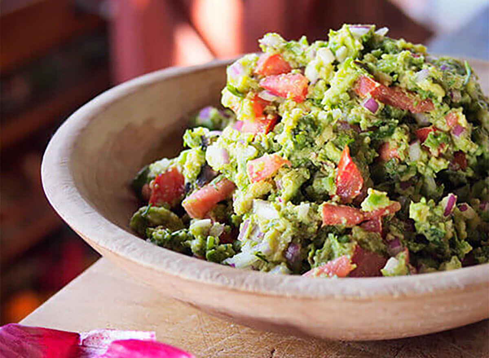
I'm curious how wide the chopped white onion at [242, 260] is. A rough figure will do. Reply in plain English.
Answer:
I'd estimate 7 mm.
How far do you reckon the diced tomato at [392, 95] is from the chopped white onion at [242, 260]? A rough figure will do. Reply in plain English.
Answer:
It comes to 80 mm.
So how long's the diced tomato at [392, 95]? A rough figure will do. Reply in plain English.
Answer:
It's 29 mm long.
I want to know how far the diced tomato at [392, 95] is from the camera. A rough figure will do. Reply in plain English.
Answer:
It's roughly 373 mm from the lens.
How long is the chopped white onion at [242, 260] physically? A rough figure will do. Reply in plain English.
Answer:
My estimate is 12 mm.
